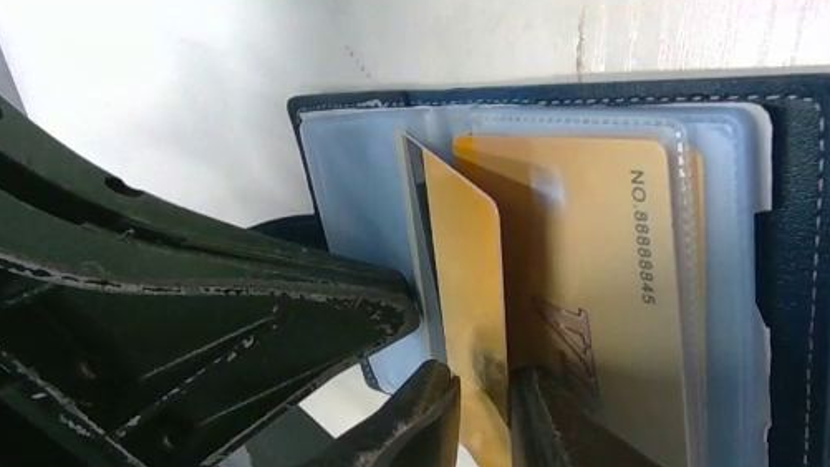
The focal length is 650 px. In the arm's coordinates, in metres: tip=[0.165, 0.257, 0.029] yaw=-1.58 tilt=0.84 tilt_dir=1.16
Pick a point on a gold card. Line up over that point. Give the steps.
Gold card: pixel (468, 245)
Where the gripper would land: (487, 370)
Gap right in the picture ≈ -0.008 m
Gap up in the picture ≈ 0.028 m
Picture right, in the arm's axes = (cos(yaw), sin(yaw)) = (cos(-1.58), sin(-1.58)) = (-0.009, -1.000)
Picture up, in the arm's axes = (-sin(yaw), cos(yaw)) = (1.000, -0.009)
Move = gap right * picture right + gap up * picture up = -0.008 * (-0.009, -1.000) + 0.028 * (1.000, -0.009) = (0.028, 0.008) m
New position = tip + move = (0.165, 0.257) + (0.028, 0.008) = (0.193, 0.265) m
Distance to move = sqrt(0.028^2 + 0.008^2) = 0.029 m
Lined up already (within 0.02 m)? 0.029 >= 0.02, so no
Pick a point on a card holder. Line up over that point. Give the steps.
Card holder: pixel (802, 237)
Where the gripper would land: (487, 370)
Gap right in the picture ≈ 0.054 m
Gap up in the picture ≈ 0.048 m
Picture right, in the arm's axes = (cos(yaw), sin(yaw)) = (cos(-1.58), sin(-1.58)) = (-0.009, -1.000)
Picture up, in the arm's axes = (-sin(yaw), cos(yaw)) = (1.000, -0.009)
Move = gap right * picture right + gap up * picture up = 0.054 * (-0.009, -1.000) + 0.048 * (1.000, -0.009) = (0.048, -0.054) m
New position = tip + move = (0.165, 0.257) + (0.048, -0.054) = (0.213, 0.203) m
Distance to move = sqrt(0.048^2 + (-0.054)^2) = 0.072 m
Lined up already (within 0.02 m)? 0.072 >= 0.02, so no
